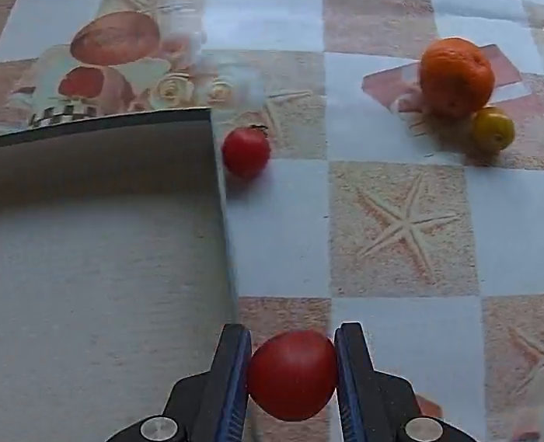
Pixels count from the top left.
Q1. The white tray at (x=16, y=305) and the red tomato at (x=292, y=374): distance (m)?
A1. approximately 0.142 m

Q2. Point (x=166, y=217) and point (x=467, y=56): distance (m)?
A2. approximately 0.154 m

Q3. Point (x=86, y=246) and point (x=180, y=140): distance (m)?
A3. approximately 0.062 m

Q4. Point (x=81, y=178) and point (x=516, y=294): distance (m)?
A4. approximately 0.204 m

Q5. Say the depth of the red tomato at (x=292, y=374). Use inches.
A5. approximately 4.2 in

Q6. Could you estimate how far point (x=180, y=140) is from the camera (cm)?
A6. approximately 20.1 cm

